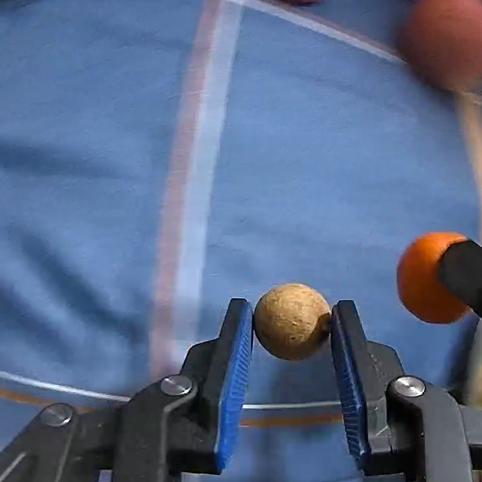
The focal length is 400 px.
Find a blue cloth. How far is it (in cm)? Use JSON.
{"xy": [21, 151], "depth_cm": 14.5}
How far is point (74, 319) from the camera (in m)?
0.139
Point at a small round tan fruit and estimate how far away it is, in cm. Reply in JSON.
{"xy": [291, 321], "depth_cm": 11.7}
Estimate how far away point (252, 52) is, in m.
0.212
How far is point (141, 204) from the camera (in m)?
0.164
